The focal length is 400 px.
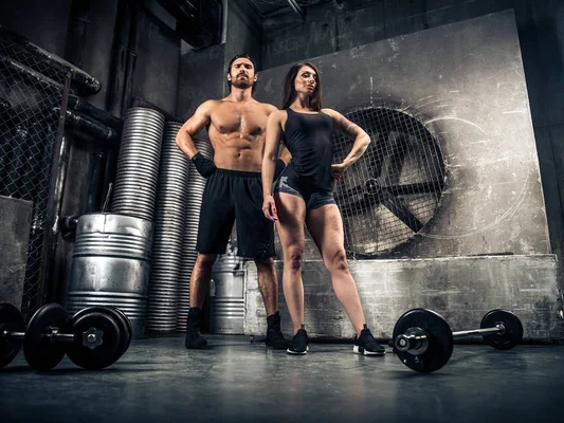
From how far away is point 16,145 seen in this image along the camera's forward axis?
394 centimetres

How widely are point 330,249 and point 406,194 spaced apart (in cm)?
200

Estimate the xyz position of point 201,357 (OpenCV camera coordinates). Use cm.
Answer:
(-45, 83, 224)

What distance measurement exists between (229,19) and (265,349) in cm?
507

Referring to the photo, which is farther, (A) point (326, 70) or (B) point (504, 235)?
(A) point (326, 70)

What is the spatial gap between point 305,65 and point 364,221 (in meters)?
2.21

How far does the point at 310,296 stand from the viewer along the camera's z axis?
336cm

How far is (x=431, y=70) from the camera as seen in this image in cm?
417

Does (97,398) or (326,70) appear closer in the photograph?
(97,398)

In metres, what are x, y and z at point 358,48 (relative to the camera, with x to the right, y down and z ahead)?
(0.88, -1.88, 4.56)

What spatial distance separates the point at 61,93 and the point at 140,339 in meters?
2.73

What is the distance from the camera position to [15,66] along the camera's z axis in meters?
3.86

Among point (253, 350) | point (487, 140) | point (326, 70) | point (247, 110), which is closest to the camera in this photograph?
point (253, 350)

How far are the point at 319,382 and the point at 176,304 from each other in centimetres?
350

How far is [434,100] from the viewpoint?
4080 mm

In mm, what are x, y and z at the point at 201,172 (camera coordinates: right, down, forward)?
(-595, -286, 2939)

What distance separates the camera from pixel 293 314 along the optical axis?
260 centimetres

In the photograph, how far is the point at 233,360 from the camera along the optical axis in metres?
2.15

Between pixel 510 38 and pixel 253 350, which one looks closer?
pixel 253 350

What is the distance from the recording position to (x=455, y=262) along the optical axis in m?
3.11

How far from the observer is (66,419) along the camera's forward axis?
1.00 meters

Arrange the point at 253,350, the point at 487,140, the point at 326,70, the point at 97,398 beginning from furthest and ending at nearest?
the point at 326,70 → the point at 487,140 → the point at 253,350 → the point at 97,398

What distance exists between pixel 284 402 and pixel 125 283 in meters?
2.96
